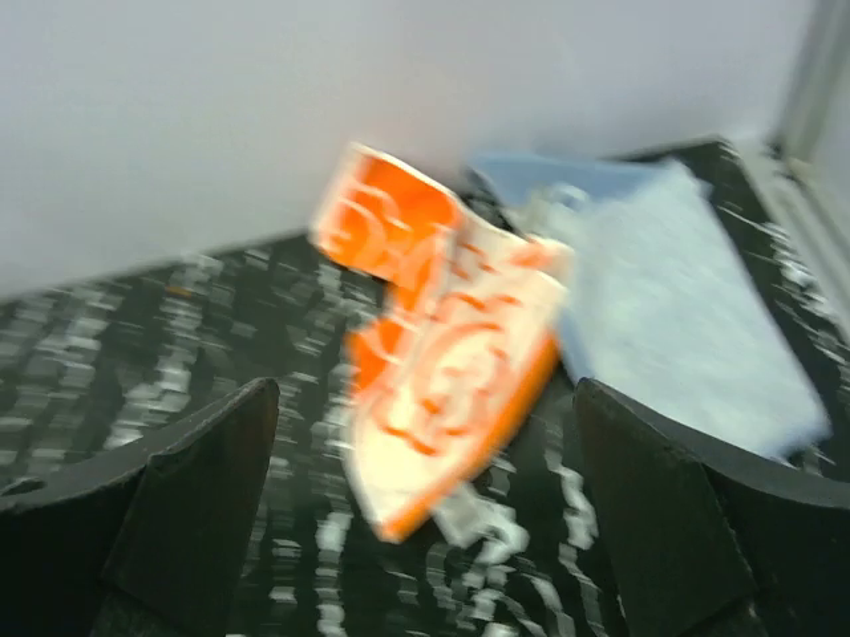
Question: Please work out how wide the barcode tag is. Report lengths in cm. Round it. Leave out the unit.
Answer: 4

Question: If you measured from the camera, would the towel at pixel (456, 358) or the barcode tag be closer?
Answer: barcode tag

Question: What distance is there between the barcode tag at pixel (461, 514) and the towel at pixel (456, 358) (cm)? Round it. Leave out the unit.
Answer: 12

